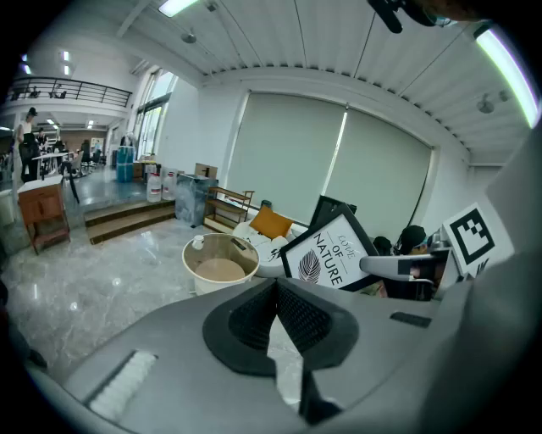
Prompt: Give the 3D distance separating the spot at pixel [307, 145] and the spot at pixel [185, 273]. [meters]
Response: Roughly 2.31m

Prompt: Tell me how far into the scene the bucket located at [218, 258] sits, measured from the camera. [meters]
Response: Roughly 1.19m

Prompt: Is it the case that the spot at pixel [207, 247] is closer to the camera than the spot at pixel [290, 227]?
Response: Yes

